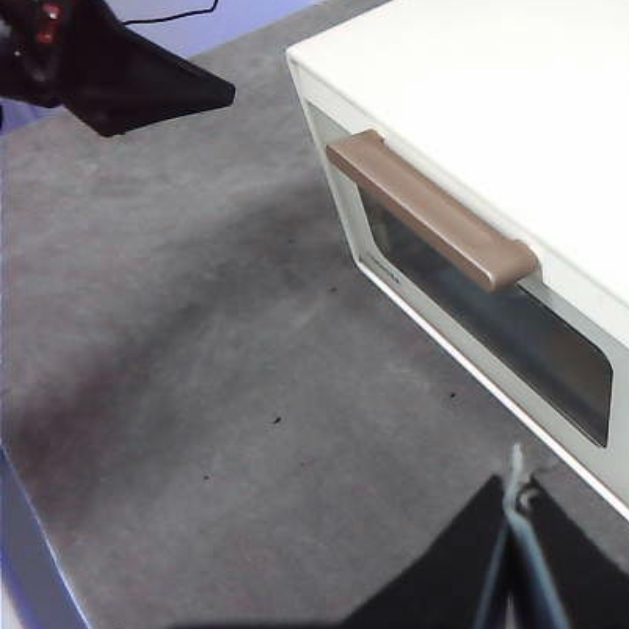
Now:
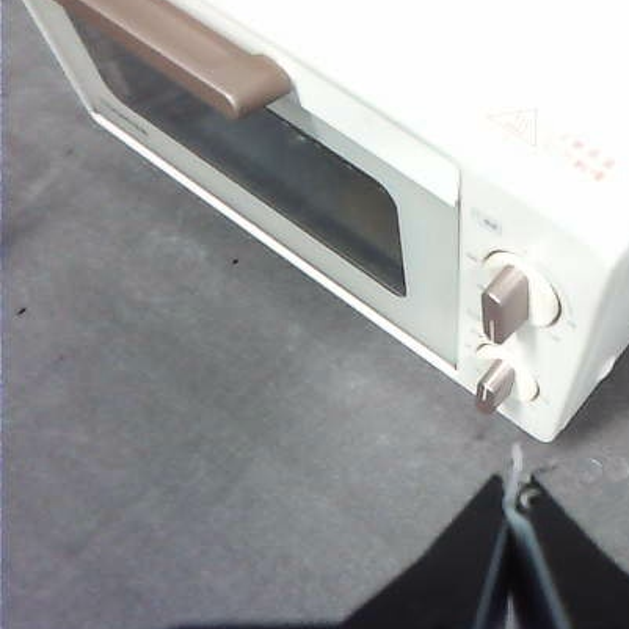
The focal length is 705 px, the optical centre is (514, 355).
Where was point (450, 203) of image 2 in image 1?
out of view
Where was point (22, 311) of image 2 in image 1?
[277, 421]
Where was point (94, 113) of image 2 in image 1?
[359, 262]
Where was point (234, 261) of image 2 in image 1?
[452, 394]
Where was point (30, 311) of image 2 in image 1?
[283, 421]
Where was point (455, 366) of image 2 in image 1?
out of view
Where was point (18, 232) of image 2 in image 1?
[284, 354]
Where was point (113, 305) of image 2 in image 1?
[349, 423]
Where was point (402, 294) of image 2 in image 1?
[602, 445]
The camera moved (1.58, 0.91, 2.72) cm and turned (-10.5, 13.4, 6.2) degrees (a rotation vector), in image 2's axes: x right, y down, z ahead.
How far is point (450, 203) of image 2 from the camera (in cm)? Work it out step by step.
Match in image 1: out of view, so can't triangulate
Depth ≈ 26.1 cm
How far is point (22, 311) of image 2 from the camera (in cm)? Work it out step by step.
Match in image 1: (277, 421)
Lens distortion: small
With the camera's turn undone = (277, 421) rotated by (10.5, -13.4, -6.2) degrees = (78, 329)
Parallax in x = 78 - 22 = 56 px
Pixels from centre = 78 - 514 = -436 px
Depth = (focal length × move right - pixels from centre × move ahead) / parallax = (705 × 1.58 - (-436) × 2.72) / 56 = (1113.9 - (-1185.92)) / 56 = 2299.82 / 56 = 41.1 cm
